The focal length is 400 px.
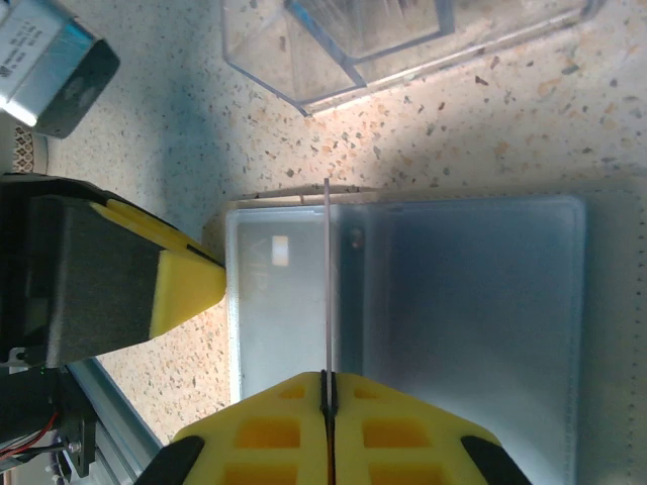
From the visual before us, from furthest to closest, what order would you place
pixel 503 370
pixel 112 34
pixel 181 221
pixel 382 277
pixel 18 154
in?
pixel 18 154, pixel 112 34, pixel 181 221, pixel 382 277, pixel 503 370

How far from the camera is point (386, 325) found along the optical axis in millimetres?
129

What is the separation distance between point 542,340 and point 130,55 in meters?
0.28

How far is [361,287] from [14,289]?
12.1cm

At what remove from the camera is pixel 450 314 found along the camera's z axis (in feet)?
0.37

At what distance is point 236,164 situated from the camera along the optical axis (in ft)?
0.60

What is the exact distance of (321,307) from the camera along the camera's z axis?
0.14 m

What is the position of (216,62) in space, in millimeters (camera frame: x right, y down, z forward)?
(-52, -88, 188)

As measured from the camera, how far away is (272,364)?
0.542ft

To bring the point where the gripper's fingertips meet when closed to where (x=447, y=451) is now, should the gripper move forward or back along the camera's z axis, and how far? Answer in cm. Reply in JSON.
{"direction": "back", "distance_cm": 3.4}

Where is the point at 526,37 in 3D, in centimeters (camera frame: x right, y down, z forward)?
(5.0, -5.1, 9.6)

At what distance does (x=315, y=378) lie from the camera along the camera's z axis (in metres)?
0.09

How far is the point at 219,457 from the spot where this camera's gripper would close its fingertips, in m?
0.04

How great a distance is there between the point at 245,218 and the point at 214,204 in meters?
0.03

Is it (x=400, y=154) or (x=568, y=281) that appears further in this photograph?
(x=400, y=154)

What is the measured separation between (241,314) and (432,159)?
0.11 meters

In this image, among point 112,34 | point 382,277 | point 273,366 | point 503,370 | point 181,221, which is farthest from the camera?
point 112,34

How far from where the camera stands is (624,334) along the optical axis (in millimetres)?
87

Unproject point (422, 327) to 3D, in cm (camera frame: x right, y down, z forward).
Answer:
(3.0, 2.5, 12.0)

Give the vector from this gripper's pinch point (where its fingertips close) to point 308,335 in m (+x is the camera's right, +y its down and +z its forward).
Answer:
(-0.007, -0.001, 0.055)

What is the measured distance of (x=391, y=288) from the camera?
12.7cm

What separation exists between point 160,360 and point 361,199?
0.19m

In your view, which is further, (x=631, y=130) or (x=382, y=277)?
(x=382, y=277)

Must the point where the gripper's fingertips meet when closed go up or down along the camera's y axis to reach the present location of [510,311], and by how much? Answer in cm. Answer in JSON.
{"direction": "up", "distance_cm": 1.8}

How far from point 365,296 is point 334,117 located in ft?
0.21

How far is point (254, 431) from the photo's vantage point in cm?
7.1

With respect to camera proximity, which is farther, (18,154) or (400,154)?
(18,154)
